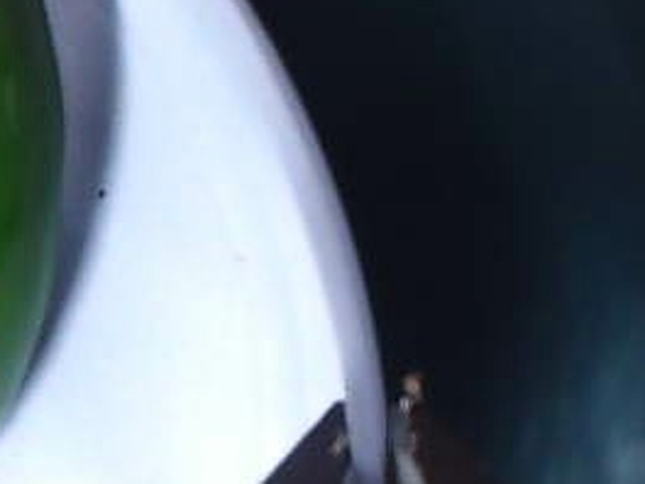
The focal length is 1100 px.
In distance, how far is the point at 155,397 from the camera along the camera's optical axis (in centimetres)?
16.2

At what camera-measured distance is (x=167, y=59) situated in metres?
0.14

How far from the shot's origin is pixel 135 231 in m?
0.16

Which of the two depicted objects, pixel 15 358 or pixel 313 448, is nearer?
pixel 313 448

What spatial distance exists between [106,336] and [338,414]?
0.175ft

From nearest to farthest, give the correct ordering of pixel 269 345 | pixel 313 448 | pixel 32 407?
pixel 313 448 → pixel 269 345 → pixel 32 407

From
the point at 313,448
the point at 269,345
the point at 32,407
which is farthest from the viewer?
the point at 32,407

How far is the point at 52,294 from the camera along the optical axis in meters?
0.17

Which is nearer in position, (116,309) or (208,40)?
(208,40)

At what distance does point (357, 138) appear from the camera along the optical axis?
0.19 m

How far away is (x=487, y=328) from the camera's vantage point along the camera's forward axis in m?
0.18

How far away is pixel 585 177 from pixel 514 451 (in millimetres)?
47

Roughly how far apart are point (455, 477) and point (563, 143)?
0.08 meters

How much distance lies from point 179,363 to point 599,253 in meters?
0.07

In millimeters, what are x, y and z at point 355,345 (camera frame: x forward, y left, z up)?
(115, -3, -11)

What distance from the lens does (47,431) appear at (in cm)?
17.3

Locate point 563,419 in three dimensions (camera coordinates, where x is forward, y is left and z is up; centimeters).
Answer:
(17.5, -3.9, -2.8)

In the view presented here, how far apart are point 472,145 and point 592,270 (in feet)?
0.09

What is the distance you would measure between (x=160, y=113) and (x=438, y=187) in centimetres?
5.3

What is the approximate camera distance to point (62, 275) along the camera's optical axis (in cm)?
16.9

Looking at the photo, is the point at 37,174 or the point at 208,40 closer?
the point at 208,40

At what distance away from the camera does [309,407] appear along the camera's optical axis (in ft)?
0.47

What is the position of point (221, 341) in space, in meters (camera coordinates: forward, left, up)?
(0.153, 0.014, -0.014)
